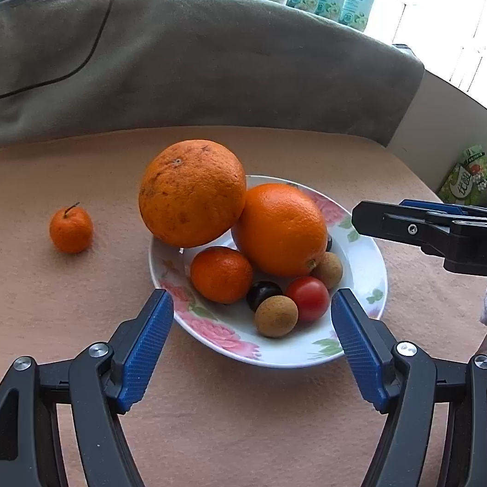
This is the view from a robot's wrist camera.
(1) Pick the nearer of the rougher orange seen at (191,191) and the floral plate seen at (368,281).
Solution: the rougher orange
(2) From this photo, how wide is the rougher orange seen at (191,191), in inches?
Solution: approximately 2.7 inches
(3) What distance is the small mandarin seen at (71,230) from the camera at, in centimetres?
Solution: approximately 17.8 centimetres
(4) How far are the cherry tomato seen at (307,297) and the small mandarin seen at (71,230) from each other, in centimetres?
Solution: approximately 17.5 centimetres
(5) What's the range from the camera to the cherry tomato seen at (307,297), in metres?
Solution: approximately 0.177 metres
